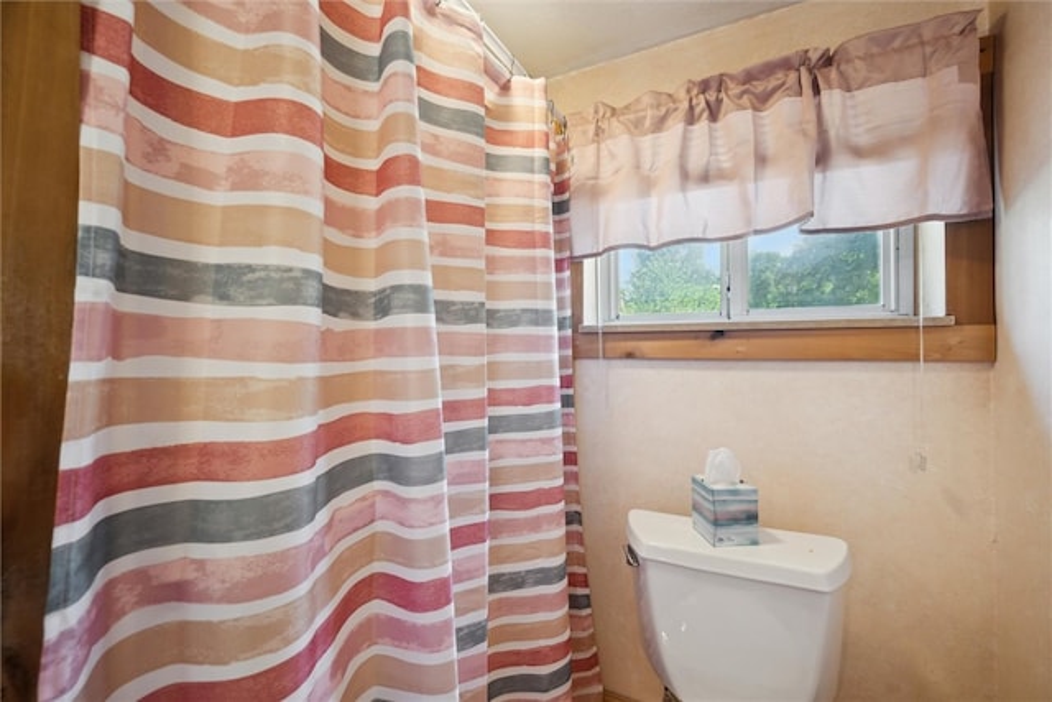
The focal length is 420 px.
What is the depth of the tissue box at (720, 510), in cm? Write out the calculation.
Opposite edges: (724, 485), (725, 547)
True size: about 13.5 cm
Apparent size = sqrt((725 - 724)^2 + (547 - 485)^2) = 62 px
Distance from the camera = focal length * true size / apparent size = 420 * 13.5 / 62 = 91.5 cm
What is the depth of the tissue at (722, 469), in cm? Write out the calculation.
Opposite edges: (703, 472), (741, 472)
True size: about 8.7 cm
Apparent size = 741 - 703 = 38 px
Distance from the camera = focal length * true size / apparent size = 420 * 8.7 / 38 = 96.2 cm
